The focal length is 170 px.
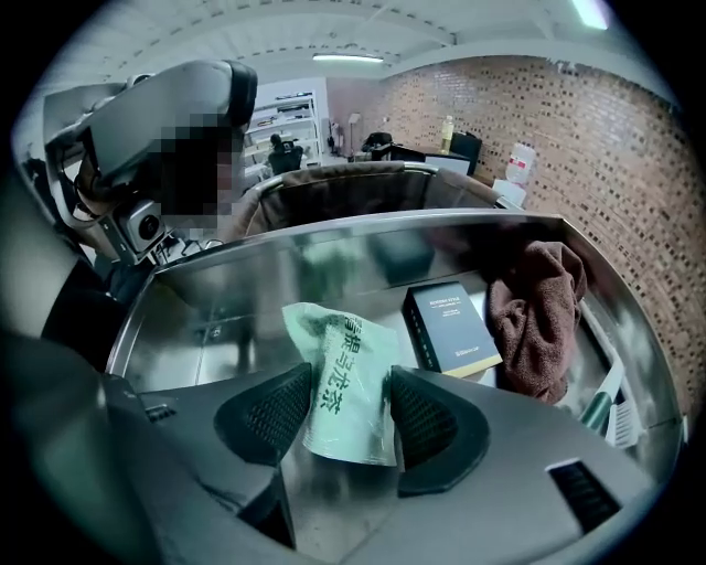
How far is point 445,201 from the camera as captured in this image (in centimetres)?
35.5

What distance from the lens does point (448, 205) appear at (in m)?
0.350

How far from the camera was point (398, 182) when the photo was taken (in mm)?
386

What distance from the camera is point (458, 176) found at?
0.961 feet

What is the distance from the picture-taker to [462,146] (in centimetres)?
199.4

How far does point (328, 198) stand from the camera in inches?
15.40

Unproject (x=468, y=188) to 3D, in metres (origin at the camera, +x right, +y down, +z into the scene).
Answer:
(0.257, -0.206, 0.279)

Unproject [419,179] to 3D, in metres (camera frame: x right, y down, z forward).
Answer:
(0.193, -0.282, 0.381)

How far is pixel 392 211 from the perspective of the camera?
0.450 m

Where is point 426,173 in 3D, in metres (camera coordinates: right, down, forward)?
(0.208, -0.293, 0.367)

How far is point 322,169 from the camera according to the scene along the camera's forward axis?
0.342 metres

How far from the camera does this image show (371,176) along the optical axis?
364mm

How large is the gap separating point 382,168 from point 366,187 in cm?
6.0
